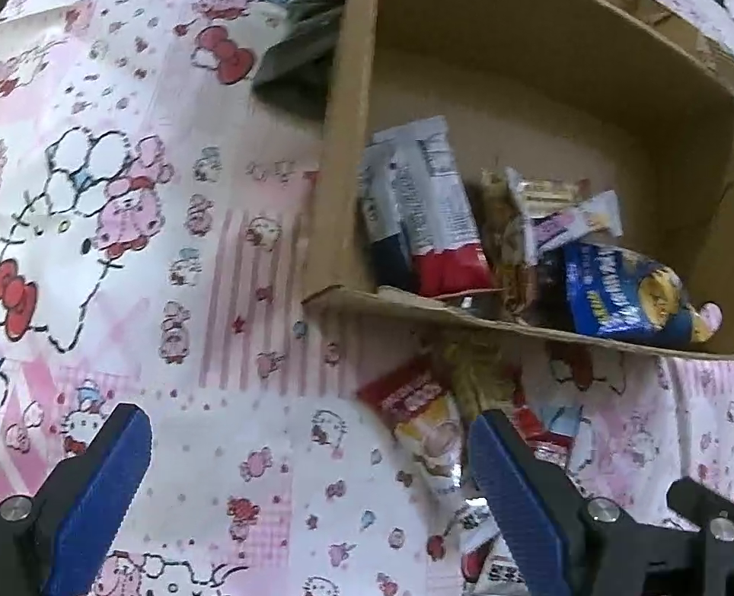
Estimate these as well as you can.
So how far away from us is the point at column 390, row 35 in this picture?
0.258 m
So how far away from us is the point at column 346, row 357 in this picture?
0.236 m
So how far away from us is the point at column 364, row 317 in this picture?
0.245 m
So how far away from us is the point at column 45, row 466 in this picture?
0.169 m
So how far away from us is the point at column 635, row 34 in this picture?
0.213 m
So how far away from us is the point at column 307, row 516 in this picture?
0.201 m
